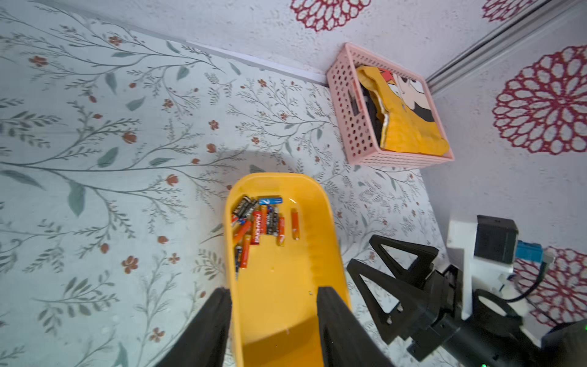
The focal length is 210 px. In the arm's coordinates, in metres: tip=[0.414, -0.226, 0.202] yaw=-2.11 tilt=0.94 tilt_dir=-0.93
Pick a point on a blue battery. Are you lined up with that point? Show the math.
Blue battery: at (266, 200)
Spot straight below the gripper: (206, 278)
Offset right in the image: about 0.075 m
Offset up in the image: about 0.103 m
Image right, in the arm's axes = (cos(yaw), sin(yaw)) = (cos(-2.11), sin(-2.11)) = (-0.513, -0.858)
Image up, in the arm's axes = (-sin(yaw), cos(yaw)) = (0.858, -0.513)
Move = offset right * image right + offset up * image up = 0.075 * (-0.513, -0.858) + 0.103 * (0.858, -0.513) = (0.050, -0.117) m
New position = tip + move = (0.414, -0.226) + (0.050, -0.117) = (0.464, -0.343) m
Length of the move = sqrt(0.050^2 + (-0.117)^2) = 0.127 m
Lined up (within 0.02 m)? 0.127 >= 0.02, so no
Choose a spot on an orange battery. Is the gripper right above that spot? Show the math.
Orange battery: at (294, 210)
Spot straight below the gripper: (206, 278)
Offset right in the image: about 0.129 m
Offset up in the image: about 0.095 m
Image right, in the arm's axes = (cos(yaw), sin(yaw)) = (cos(-2.11), sin(-2.11)) = (-0.513, -0.858)
Image up, in the arm's axes = (-sin(yaw), cos(yaw)) = (0.858, -0.513)
Move = offset right * image right + offset up * image up = 0.129 * (-0.513, -0.858) + 0.095 * (0.858, -0.513) = (0.015, -0.159) m
New position = tip + move = (0.414, -0.226) + (0.015, -0.159) = (0.429, -0.385) m
Length of the move = sqrt(0.015^2 + (-0.159)^2) = 0.160 m
Lined up (within 0.02 m)? 0.160 >= 0.02, so no
